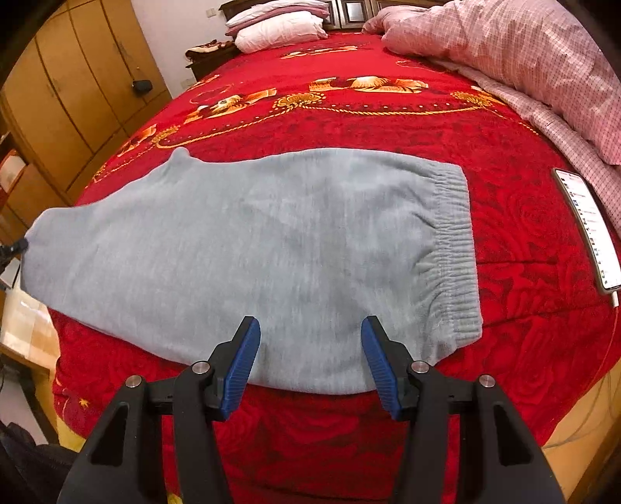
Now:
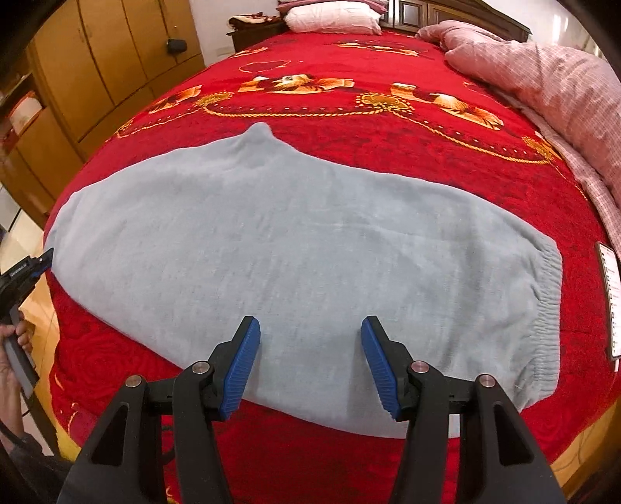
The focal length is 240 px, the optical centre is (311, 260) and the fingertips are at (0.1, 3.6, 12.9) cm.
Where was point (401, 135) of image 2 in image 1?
[301, 124]
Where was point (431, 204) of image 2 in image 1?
[298, 168]
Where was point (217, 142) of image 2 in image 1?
[153, 170]
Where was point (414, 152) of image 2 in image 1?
[309, 134]
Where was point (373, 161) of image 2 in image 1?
[269, 152]
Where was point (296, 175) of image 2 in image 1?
[200, 180]
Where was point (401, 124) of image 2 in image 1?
[306, 114]
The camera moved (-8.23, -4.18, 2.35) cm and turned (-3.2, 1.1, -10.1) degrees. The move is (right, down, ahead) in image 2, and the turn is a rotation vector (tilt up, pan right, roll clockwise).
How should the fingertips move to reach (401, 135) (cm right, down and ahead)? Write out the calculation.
Match in image 1: (301, 124)
Lens distortion: too large to triangulate
Estimated depth ≈ 22.2 cm
Right of the camera ≈ 9.8 cm
Down from the camera ≈ -13.6 cm
Offset = (right, down, depth) − fingertips = (9.8, -13.6, 22.2) − (0.1, 3.6, 12.9) = (9.7, -17.2, 9.3) cm
Is that point where the fingertips would close? no
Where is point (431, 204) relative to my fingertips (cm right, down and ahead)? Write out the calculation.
Match in image 1: (298, 168)
Lens distortion: too large to triangulate
Estimated depth ≈ 14.5 cm
Right of the camera ≈ 8.2 cm
Down from the camera ≈ -3.9 cm
Offset = (right, down, depth) − fingertips = (8.2, -3.9, 14.5) − (0.1, 3.6, 12.9) = (8.1, -7.5, 1.6) cm
Is that point where the fingertips would close? no
